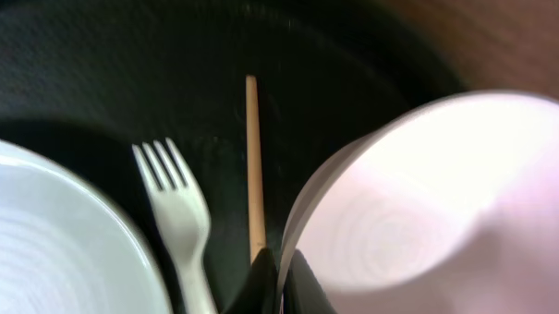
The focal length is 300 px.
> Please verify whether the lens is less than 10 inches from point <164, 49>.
yes
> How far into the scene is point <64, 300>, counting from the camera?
Roughly 5.8 inches.
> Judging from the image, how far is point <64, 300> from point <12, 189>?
Approximately 2.3 inches.
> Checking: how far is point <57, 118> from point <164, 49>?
The distance is about 2.3 inches.
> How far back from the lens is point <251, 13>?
Around 5.3 inches.
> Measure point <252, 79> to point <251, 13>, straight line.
1.2 inches or so.
